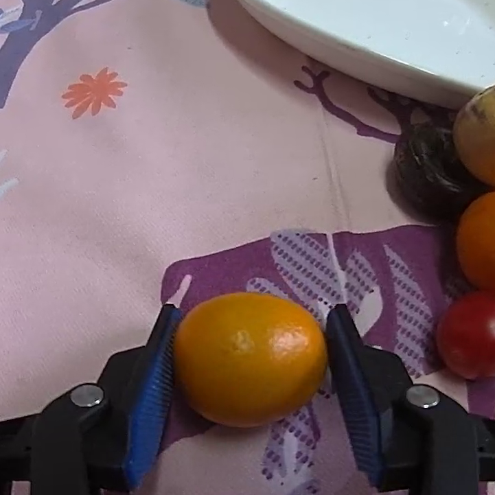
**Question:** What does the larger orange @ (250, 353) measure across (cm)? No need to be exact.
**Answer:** 4 cm

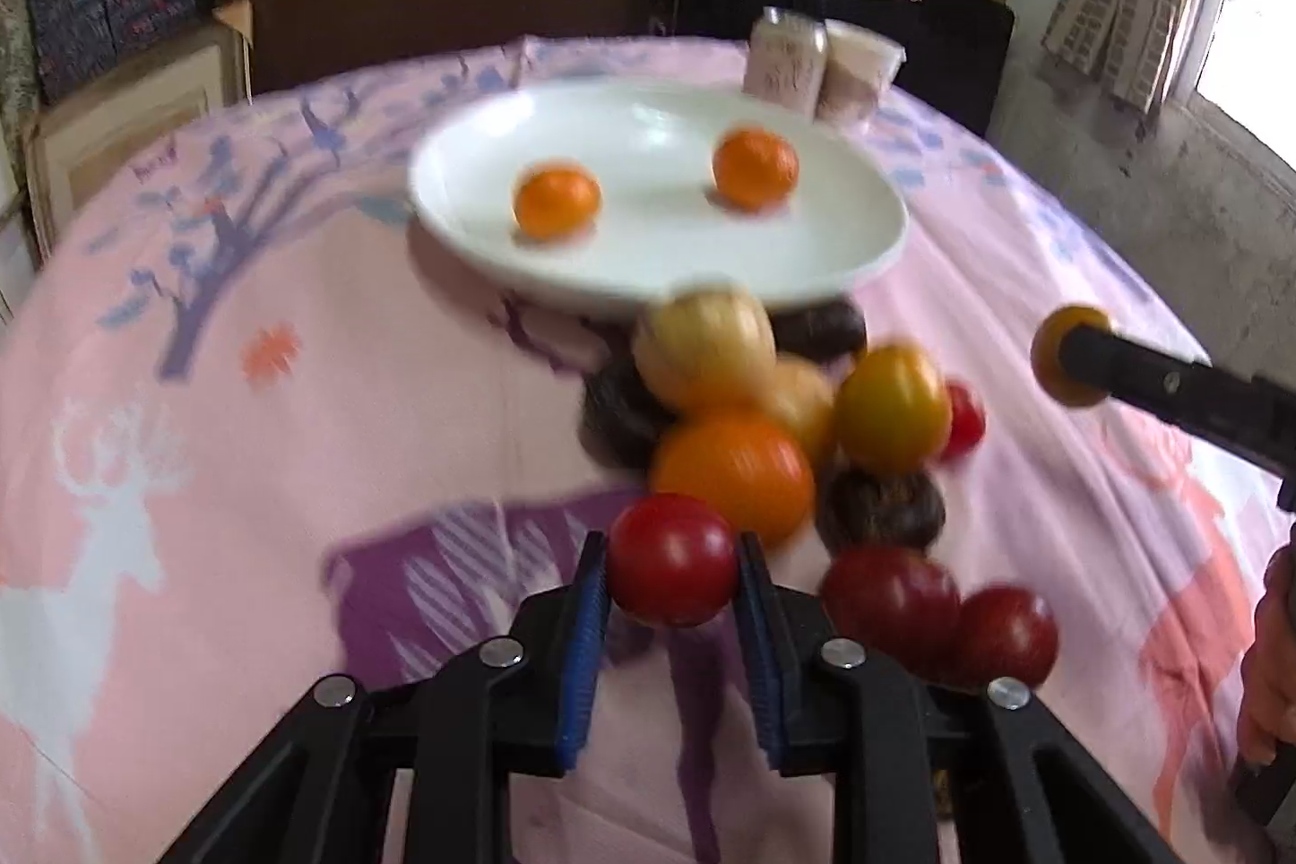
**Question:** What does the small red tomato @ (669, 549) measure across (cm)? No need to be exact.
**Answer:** 3 cm

